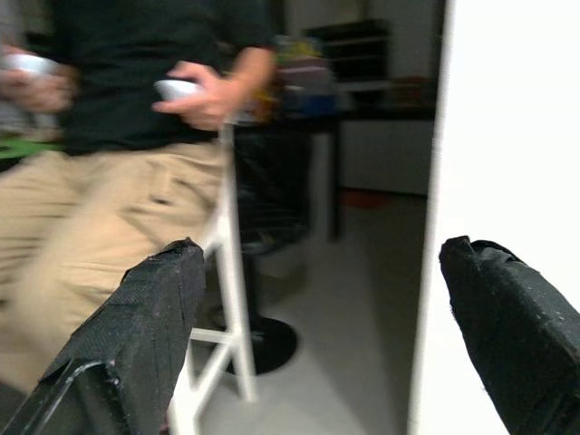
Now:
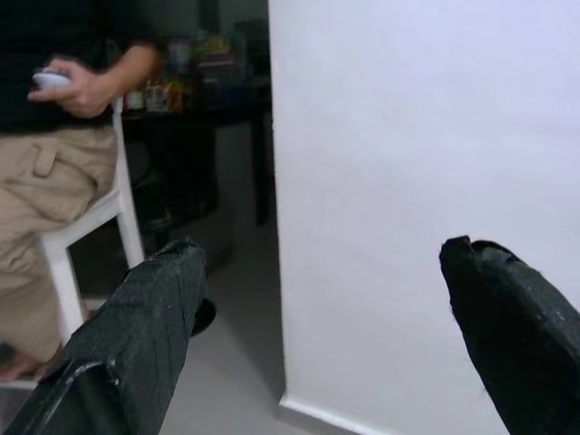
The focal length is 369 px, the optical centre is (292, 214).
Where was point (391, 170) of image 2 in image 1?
out of view
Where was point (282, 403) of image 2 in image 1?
out of view
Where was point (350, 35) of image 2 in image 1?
out of view
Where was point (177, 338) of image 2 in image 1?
on the gripper
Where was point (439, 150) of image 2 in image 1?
out of view
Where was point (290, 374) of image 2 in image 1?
out of view
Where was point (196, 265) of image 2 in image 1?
on the gripper
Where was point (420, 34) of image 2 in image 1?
out of view
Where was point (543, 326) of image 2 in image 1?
on the gripper
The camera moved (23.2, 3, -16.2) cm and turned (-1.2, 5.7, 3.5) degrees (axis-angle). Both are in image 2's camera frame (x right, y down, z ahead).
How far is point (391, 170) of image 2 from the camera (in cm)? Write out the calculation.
In image 1: out of view, so can't triangulate
Depth ≈ 64.5 cm
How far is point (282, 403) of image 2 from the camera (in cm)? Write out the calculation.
In image 1: out of view, so can't triangulate
Depth ≈ 97.3 cm
